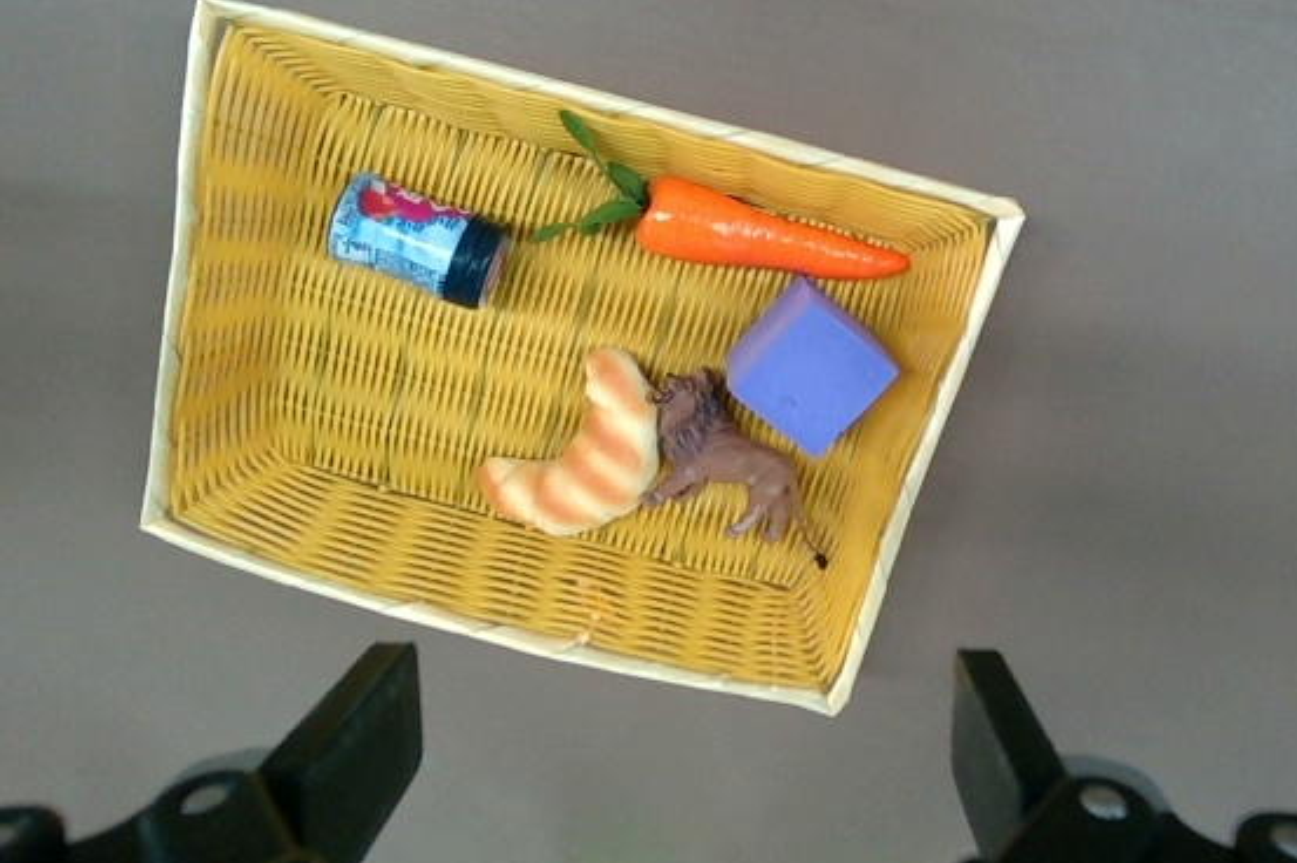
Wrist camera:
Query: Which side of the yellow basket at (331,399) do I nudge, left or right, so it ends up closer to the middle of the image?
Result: left
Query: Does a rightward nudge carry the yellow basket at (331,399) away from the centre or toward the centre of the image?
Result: toward the centre
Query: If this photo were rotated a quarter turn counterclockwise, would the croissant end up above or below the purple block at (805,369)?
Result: below
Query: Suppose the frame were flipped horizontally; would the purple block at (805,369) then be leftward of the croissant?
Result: yes
